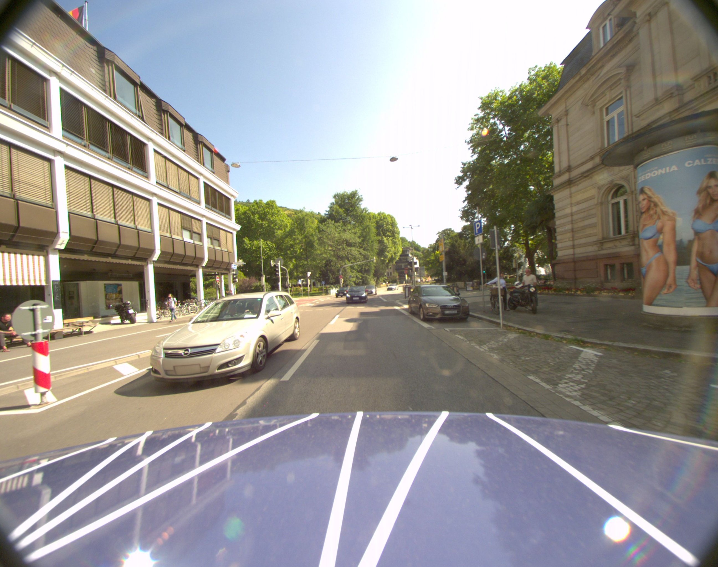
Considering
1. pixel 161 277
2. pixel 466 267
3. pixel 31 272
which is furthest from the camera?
pixel 466 267

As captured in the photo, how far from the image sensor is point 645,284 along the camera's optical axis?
602 centimetres

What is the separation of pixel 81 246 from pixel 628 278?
25.4 metres

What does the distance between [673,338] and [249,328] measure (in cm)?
890

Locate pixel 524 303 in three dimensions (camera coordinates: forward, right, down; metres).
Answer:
(9.71, 6.33, 0.65)

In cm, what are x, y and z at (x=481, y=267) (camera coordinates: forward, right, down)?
(4467, 2147, -326)

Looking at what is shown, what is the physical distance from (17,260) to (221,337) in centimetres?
1127

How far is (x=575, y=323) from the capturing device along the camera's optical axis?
302 inches

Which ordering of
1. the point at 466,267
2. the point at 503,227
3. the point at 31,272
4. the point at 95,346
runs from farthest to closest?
the point at 466,267 > the point at 503,227 > the point at 31,272 > the point at 95,346

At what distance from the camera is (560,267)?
1588cm

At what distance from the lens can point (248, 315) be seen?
710 cm

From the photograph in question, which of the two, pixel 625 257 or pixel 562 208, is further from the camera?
pixel 562 208

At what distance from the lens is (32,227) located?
935cm

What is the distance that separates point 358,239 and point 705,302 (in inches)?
2050

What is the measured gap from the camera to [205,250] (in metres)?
19.4

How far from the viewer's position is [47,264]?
10.2 meters

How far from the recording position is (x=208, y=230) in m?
20.5

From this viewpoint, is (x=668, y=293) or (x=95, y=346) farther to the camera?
(x=95, y=346)

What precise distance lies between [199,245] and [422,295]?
17.2 m

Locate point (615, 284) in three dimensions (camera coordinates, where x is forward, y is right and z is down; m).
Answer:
(12.91, 13.05, -0.11)

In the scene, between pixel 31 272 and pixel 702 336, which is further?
pixel 31 272

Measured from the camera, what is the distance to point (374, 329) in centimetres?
920

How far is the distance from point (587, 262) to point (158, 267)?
25397mm
